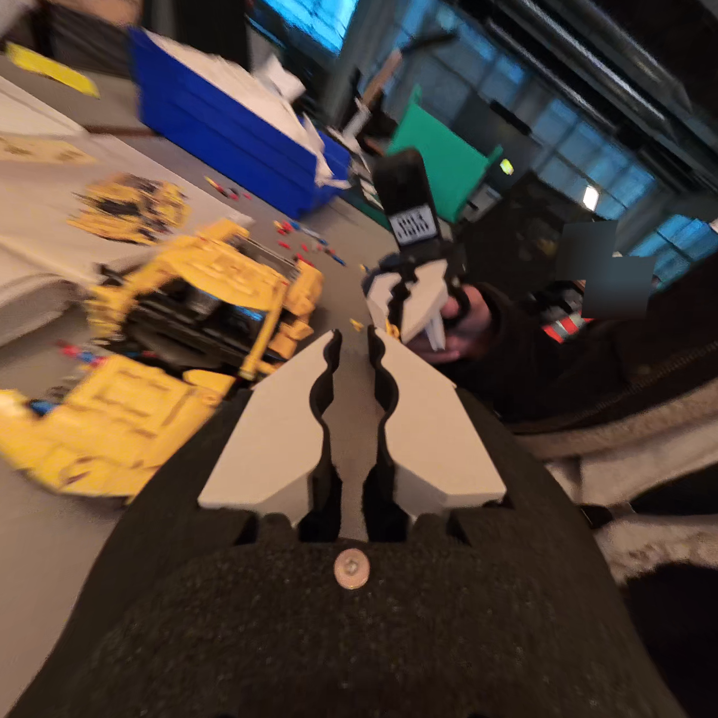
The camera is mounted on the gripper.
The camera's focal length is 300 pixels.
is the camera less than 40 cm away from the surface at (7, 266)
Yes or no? yes
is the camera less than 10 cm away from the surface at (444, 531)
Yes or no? yes
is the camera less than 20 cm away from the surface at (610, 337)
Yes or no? no
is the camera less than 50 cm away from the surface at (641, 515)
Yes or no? yes
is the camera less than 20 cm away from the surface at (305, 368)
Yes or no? yes
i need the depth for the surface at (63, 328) Close to 0.194 m.
